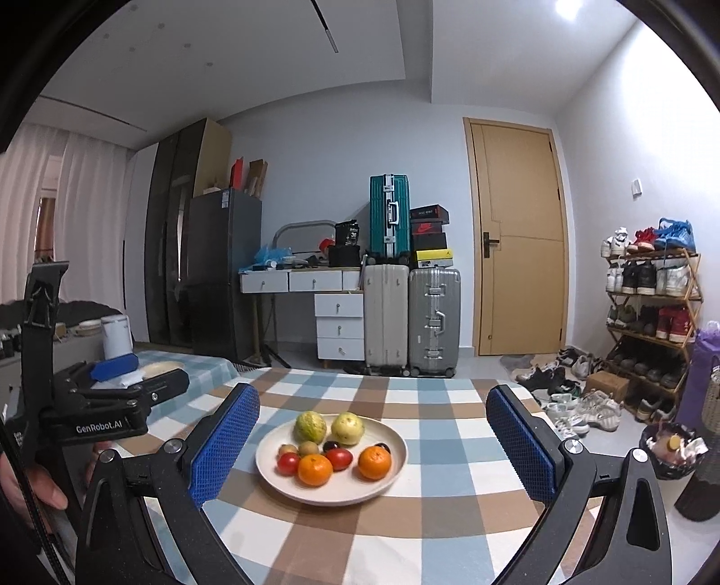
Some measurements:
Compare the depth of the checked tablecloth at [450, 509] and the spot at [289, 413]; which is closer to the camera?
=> checked tablecloth at [450, 509]
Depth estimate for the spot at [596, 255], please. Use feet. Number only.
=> 5.9
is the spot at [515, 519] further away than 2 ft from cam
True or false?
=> False
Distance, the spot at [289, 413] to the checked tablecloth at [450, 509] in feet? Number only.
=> 1.1
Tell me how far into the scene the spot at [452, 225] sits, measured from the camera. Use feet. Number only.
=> 7.6
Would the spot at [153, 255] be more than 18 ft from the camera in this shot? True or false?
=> False
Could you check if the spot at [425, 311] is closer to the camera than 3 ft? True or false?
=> False
